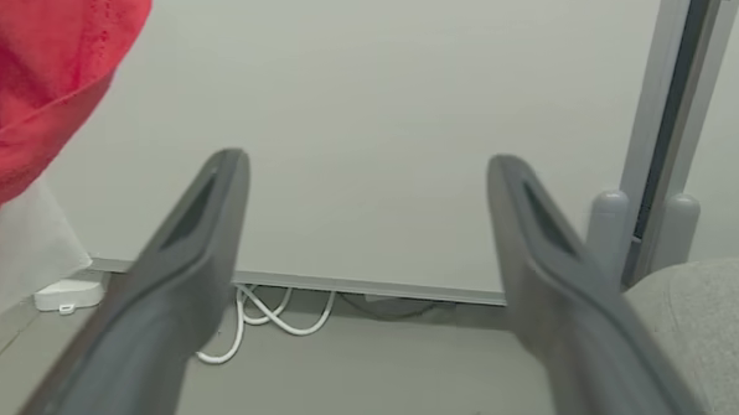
Of the pair pixel <698, 162> and pixel <506, 366>, the one farther out is pixel <506, 366>.
As for pixel <499, 346> and pixel <119, 39>, the farther away is pixel <499, 346>.
The Euclidean distance from pixel <698, 162> to pixel <499, 346> measures 347 mm.
From where the picture was taken, pixel <135, 17> is about 152 mm away.
The straight-line distance between pixel <530, 291> and pixel <119, 39> is 122 mm.
